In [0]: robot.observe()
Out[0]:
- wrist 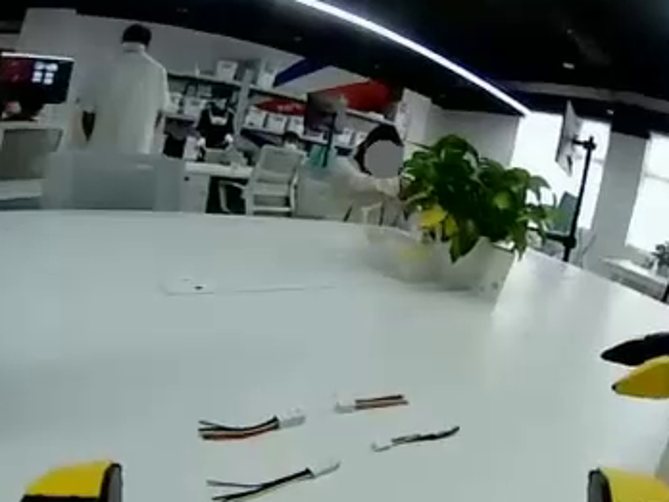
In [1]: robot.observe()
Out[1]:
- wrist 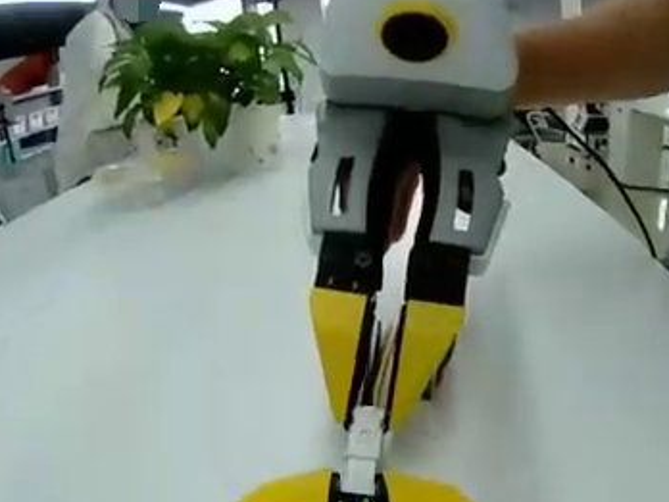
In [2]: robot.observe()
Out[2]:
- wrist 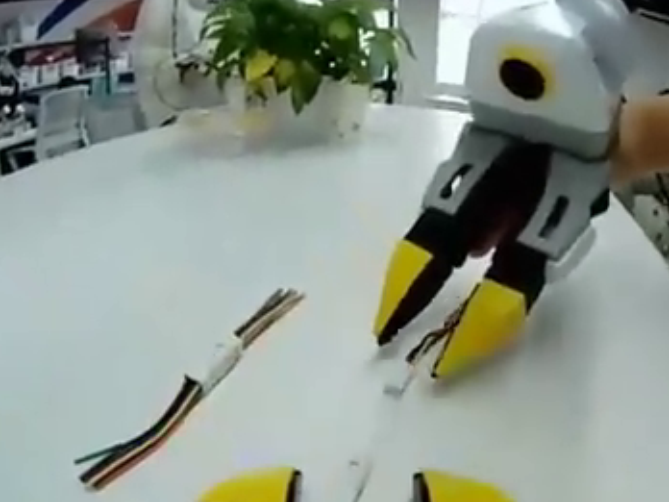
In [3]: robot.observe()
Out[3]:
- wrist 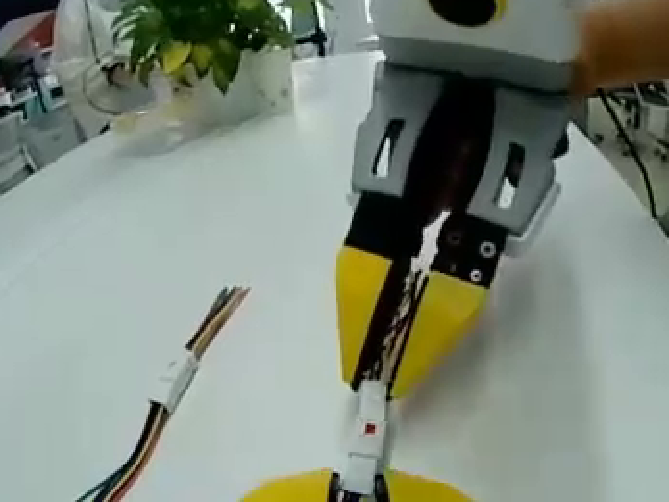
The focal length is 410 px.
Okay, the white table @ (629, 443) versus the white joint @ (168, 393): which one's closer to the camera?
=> The white table
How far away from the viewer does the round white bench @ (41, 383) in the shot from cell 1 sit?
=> 21.6 cm
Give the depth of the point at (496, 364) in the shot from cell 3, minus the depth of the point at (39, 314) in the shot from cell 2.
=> -4.9 cm
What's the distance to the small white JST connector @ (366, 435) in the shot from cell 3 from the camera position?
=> 12.8 cm
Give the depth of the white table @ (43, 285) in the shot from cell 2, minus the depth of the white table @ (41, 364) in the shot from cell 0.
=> -5.8 cm
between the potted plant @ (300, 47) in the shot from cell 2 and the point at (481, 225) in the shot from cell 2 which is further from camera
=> The potted plant @ (300, 47) in the shot from cell 2
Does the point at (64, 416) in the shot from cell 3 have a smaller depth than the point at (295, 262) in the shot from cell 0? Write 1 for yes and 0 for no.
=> 1
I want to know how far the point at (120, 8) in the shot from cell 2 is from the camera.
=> 454.4 cm
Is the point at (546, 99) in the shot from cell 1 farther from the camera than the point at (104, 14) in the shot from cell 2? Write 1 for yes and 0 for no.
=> 0
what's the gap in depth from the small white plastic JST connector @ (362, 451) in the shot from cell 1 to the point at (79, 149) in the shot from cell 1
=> 107.7 cm
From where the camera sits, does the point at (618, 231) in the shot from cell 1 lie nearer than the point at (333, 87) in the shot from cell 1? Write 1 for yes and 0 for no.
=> 0
